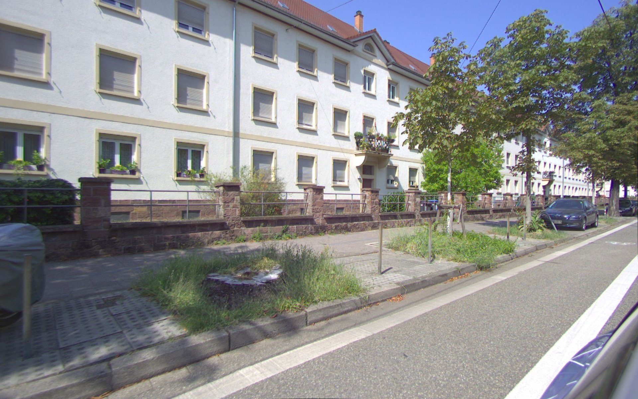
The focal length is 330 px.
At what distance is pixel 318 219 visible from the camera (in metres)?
10.9

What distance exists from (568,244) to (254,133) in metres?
13.2

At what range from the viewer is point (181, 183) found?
45.6 feet

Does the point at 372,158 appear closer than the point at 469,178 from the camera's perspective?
Yes

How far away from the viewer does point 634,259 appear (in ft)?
25.9

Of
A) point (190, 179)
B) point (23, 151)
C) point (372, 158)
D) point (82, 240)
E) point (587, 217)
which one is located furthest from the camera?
point (372, 158)

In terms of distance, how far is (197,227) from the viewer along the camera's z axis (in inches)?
328

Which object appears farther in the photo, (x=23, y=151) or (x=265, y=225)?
(x=23, y=151)

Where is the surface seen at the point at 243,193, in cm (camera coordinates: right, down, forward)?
(-211, -8, 982)

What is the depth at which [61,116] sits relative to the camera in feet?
37.0

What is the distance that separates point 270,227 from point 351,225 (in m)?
3.46

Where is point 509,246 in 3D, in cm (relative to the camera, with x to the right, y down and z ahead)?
(498, 125, 845)

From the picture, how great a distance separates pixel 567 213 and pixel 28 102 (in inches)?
875

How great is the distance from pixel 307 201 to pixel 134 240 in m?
5.34

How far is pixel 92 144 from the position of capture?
466 inches

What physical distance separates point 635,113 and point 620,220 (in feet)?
25.3

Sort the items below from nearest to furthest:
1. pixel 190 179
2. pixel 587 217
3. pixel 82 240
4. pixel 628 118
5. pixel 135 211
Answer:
pixel 82 240
pixel 135 211
pixel 190 179
pixel 587 217
pixel 628 118

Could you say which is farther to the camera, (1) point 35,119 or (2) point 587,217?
(2) point 587,217

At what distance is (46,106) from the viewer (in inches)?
433

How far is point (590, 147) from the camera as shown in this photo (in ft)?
66.5

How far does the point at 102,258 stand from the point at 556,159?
6079cm

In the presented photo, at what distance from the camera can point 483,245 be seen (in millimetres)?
7601

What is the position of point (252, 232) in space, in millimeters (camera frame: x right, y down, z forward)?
(-1764, 990, 9258)
